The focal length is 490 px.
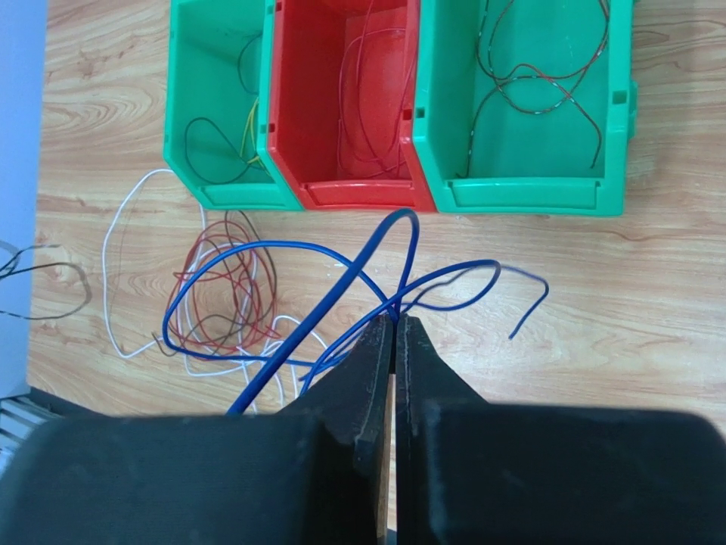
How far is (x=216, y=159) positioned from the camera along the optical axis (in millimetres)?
460

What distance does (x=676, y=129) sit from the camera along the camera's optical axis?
290 millimetres

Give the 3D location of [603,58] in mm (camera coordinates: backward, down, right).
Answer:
(-309, -141, 159)

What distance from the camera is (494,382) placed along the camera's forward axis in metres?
0.352

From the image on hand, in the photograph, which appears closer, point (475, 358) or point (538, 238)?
point (538, 238)

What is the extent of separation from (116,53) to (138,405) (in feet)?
1.386

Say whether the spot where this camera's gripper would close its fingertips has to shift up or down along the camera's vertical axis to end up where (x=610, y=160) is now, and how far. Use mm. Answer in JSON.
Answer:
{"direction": "up", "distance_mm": 78}

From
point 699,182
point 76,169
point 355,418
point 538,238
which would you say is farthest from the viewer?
point 76,169

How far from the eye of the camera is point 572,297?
0.324 meters

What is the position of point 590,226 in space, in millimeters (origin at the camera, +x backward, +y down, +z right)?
(-317, -31, 153)

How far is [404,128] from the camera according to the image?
0.304m

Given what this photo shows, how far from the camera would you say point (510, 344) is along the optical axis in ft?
1.136

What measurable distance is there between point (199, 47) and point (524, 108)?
0.288m

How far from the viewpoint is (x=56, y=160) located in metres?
0.676

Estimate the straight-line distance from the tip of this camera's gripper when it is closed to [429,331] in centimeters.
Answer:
23.8

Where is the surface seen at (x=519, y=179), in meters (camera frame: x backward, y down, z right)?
(-0.299, -0.058, 0.098)

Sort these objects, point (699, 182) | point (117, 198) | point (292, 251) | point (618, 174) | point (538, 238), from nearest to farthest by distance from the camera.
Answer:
point (618, 174) → point (699, 182) → point (538, 238) → point (292, 251) → point (117, 198)

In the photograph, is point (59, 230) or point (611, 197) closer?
point (611, 197)

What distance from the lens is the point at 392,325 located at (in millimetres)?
130

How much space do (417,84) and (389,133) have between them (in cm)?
10.0

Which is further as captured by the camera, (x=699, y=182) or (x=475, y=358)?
(x=475, y=358)

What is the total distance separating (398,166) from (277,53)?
0.122 m

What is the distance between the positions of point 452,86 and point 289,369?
0.283 m

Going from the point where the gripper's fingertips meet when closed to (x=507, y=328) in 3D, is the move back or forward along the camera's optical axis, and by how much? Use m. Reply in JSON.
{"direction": "forward", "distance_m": 0.198}

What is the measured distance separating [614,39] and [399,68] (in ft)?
0.619

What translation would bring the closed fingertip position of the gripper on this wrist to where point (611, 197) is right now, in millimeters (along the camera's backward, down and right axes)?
(-125, -60, 136)

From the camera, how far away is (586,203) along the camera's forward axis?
287 mm
